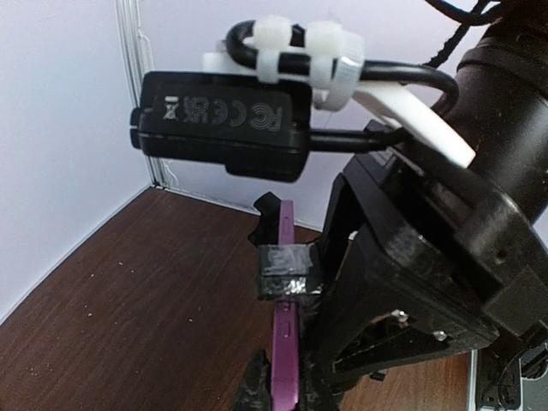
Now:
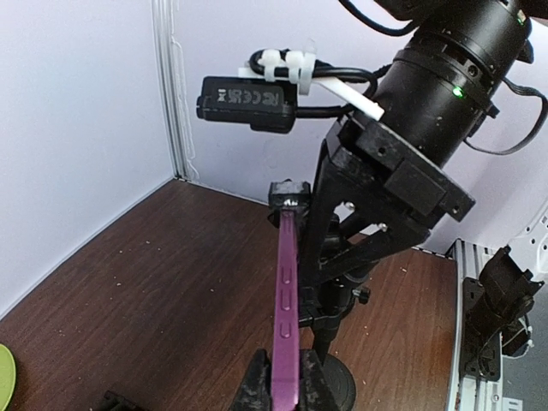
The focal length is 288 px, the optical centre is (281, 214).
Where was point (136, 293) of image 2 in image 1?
[108, 325]
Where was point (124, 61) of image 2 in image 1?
[86, 61]
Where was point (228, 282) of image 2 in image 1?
[208, 309]
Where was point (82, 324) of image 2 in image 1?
[54, 362]
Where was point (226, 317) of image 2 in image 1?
[207, 353]
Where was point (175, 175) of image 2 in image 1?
[153, 183]
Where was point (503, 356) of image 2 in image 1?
[523, 379]
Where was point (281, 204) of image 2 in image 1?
moved
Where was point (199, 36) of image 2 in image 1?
[168, 27]
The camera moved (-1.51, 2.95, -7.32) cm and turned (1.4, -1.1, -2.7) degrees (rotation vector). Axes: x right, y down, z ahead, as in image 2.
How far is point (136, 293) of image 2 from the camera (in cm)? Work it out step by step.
Match in image 1: (108, 325)
Lens distortion: too large to triangulate
Depth ≈ 42.8 cm
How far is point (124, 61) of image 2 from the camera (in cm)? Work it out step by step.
Match in image 1: (86, 61)
Lens distortion: too large to triangulate
Depth ≈ 51.0 cm
